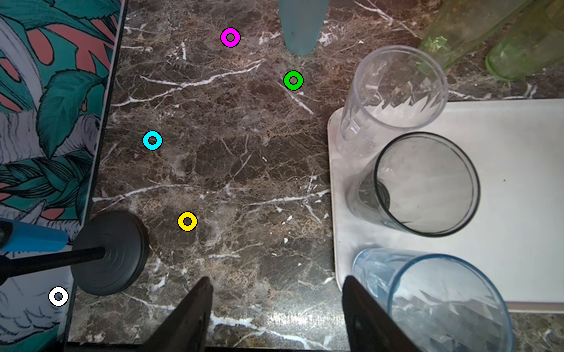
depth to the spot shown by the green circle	36 centimetres
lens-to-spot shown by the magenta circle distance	38 centimetres
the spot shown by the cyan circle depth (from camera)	34 centimetres
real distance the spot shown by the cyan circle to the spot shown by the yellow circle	15 centimetres
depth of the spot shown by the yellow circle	31 centimetres
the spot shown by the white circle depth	33 centimetres
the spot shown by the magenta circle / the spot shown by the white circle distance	52 centimetres
